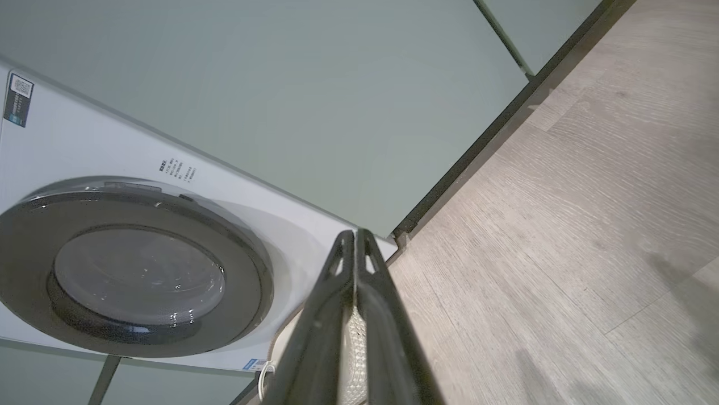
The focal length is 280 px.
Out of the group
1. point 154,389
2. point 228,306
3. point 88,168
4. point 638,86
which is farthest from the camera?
point 154,389

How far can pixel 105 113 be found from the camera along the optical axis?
35.3 cm

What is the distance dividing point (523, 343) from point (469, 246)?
191 mm

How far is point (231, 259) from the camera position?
1.669ft

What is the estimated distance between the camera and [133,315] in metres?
0.590

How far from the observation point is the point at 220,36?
1.127 feet

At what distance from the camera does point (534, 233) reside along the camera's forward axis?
18.74 inches

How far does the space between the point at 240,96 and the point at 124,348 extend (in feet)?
2.017

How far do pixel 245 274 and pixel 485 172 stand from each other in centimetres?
54.0

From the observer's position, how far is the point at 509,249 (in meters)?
0.495

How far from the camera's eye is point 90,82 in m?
0.328

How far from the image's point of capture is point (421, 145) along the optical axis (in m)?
0.521

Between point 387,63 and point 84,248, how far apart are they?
0.604 meters

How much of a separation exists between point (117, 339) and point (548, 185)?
3.026 feet

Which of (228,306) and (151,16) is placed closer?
(151,16)

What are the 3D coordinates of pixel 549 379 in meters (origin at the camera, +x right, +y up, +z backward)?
(0.263, -0.245, -0.376)

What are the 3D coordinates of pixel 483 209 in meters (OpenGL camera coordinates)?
(0.253, -0.014, -0.572)

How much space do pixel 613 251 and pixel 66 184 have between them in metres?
0.797

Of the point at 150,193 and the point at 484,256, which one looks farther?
the point at 484,256

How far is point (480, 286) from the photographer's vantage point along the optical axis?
0.508 m

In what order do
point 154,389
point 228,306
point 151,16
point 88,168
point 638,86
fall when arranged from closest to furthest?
point 151,16
point 88,168
point 638,86
point 228,306
point 154,389

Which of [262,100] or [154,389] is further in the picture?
[154,389]

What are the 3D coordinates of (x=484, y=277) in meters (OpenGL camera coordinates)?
(0.228, -0.138, -0.510)
